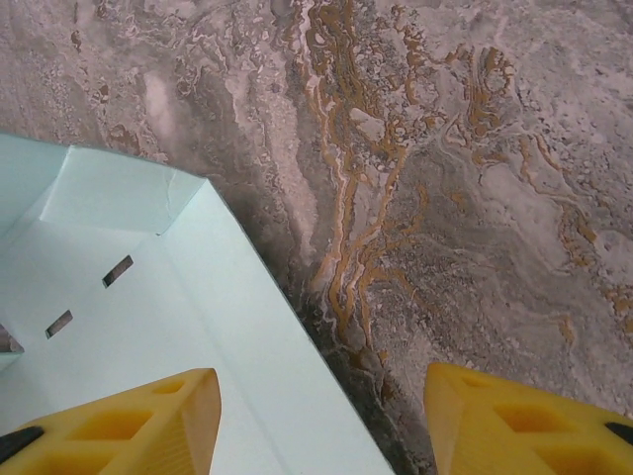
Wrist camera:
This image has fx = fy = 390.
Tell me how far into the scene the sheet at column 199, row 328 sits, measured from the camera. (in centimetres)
15.5 centimetres
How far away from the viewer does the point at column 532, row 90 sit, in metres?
0.130 metres
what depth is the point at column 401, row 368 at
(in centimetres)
13.8 centimetres
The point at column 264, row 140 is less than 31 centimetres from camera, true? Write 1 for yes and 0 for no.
1
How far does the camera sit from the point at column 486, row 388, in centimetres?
7.6 centimetres
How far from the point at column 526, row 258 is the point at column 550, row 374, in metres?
0.038 metres
